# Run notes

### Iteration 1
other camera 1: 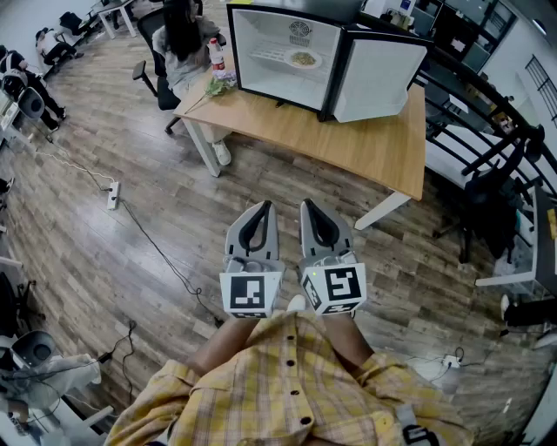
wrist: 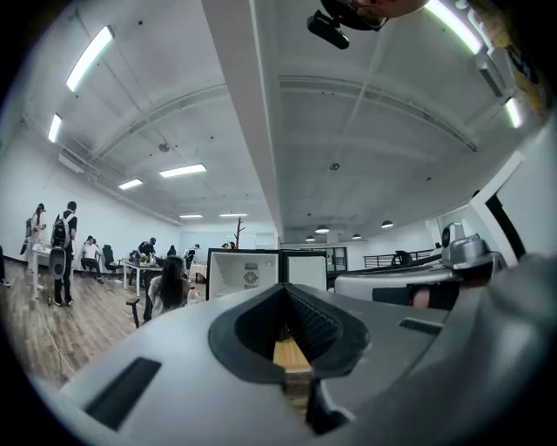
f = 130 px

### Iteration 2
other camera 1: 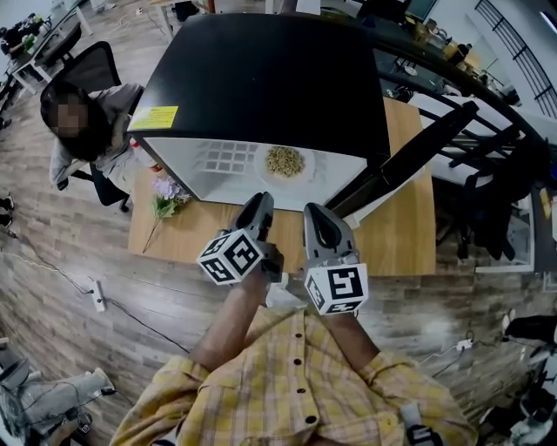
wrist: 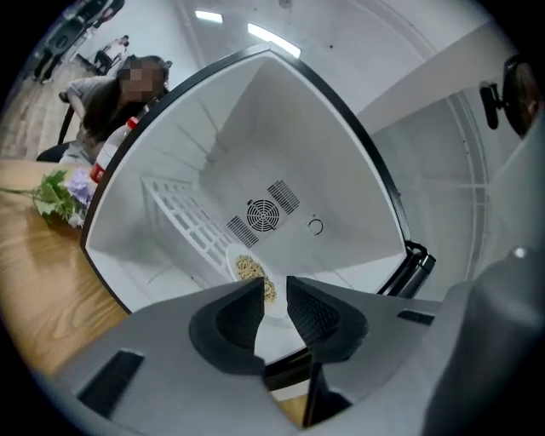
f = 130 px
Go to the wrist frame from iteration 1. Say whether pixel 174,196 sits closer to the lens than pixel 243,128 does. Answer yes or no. no
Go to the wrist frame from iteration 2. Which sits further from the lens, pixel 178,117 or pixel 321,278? pixel 321,278
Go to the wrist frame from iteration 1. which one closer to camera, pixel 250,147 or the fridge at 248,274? fridge at 248,274
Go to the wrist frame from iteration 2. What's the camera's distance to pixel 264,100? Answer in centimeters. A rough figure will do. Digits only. 16
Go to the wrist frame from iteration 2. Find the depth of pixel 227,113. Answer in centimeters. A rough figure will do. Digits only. 16
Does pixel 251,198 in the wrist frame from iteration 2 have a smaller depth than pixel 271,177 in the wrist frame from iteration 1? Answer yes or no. yes
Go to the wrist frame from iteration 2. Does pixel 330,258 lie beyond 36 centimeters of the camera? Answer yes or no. no
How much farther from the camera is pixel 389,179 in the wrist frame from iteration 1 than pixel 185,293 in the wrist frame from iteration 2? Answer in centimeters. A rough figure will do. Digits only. 315
